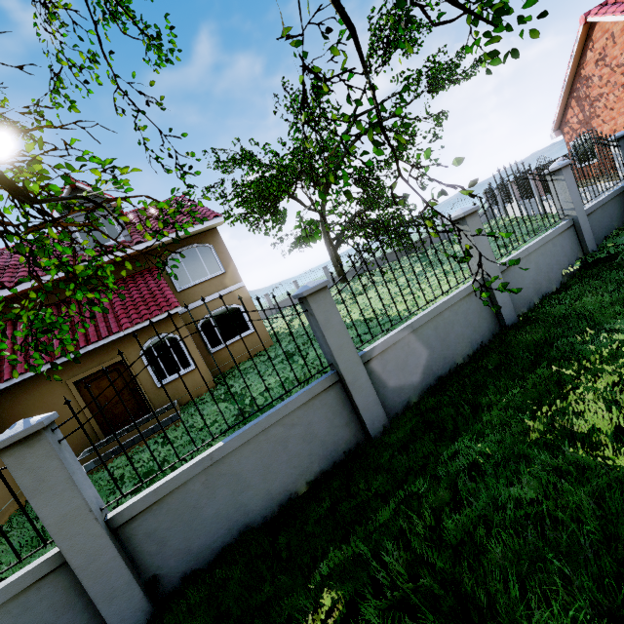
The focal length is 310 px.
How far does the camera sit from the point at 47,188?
12.8ft

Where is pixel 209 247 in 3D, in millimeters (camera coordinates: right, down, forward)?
(-4618, -2911, 14008)

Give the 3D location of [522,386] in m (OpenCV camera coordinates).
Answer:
(2.84, 1.01, 4.22)

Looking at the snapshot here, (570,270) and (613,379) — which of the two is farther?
(570,270)

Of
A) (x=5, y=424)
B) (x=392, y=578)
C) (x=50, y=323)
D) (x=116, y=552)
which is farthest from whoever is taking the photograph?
(x=5, y=424)

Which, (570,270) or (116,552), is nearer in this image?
(116,552)

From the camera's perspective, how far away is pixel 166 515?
371 cm

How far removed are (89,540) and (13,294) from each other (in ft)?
37.4

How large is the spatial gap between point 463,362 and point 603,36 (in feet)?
50.6

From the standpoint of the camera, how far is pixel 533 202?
54.4ft

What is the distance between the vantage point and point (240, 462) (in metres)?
4.09

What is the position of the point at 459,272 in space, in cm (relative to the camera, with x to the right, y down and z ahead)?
(577, -154, 1219)

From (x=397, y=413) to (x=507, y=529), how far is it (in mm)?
2489

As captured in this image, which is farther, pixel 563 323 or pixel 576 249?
pixel 576 249

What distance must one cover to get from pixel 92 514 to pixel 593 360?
6.35m

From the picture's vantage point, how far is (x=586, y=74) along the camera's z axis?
1355 cm

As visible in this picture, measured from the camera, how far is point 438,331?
564cm

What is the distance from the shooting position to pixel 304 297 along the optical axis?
4.55 m

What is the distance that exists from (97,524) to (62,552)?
0.36 metres

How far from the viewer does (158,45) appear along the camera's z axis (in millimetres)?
7430

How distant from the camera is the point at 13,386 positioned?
938 centimetres

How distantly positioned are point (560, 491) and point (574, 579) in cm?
80

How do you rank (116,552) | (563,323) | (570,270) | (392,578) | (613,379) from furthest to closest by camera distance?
(570,270), (563,323), (613,379), (116,552), (392,578)
